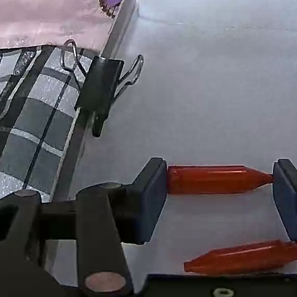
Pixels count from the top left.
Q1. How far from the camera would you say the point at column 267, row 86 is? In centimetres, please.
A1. about 19.7 centimetres

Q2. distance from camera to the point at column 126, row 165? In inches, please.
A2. about 7.0 inches

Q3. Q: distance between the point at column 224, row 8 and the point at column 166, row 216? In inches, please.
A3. about 5.2 inches

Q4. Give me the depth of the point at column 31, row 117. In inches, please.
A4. about 7.7 inches

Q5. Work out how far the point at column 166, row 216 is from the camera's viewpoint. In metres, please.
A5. about 0.163 metres

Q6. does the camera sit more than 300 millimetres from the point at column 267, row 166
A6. no

